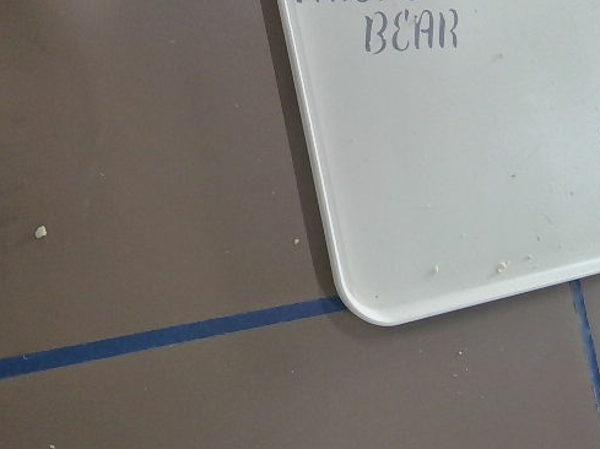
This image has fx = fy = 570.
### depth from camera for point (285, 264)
34.7 cm

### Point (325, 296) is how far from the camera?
35.5 cm

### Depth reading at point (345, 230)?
36.4 cm

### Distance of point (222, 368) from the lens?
32.6 cm

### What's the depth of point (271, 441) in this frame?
33.1 cm

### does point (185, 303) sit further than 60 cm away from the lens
No

